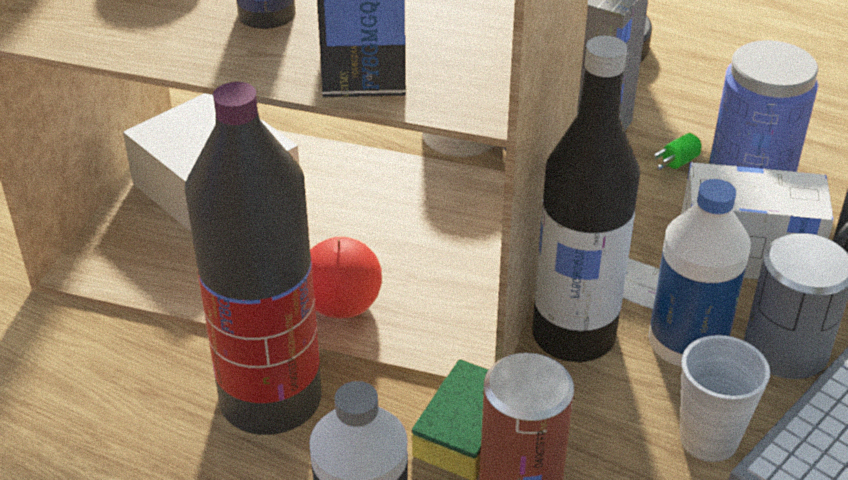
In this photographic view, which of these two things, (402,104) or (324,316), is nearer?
(402,104)

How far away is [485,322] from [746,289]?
9.91 inches

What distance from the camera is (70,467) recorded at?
1.008 metres

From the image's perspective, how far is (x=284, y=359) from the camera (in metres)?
0.982

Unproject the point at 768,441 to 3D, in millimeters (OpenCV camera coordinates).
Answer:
(280, 164, 1011)

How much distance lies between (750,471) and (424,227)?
401 mm

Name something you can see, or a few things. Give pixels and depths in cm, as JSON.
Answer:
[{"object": "bottle", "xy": [587, 218], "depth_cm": 98.8}]

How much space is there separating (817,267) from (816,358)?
0.087 meters

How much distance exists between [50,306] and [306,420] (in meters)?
0.282

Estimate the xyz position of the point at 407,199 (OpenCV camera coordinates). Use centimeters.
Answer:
(-1.7, -4.1, 125.5)

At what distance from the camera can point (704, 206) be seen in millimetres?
1002

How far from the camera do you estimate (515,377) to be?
918 mm

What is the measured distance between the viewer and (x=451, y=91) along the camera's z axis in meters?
0.939

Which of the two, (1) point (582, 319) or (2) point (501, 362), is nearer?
(2) point (501, 362)

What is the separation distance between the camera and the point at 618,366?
109.2 centimetres

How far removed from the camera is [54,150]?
1143 mm

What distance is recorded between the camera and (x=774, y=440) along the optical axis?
1008 mm

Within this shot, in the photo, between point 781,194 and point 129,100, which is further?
point 129,100
